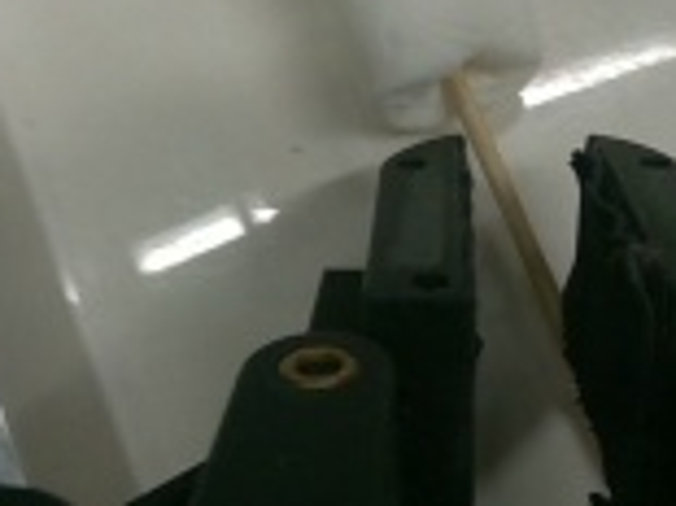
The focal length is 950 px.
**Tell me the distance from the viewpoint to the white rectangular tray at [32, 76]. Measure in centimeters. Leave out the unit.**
12.4

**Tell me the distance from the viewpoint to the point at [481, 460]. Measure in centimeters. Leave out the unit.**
10.8

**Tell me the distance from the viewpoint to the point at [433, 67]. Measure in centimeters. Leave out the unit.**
10.8

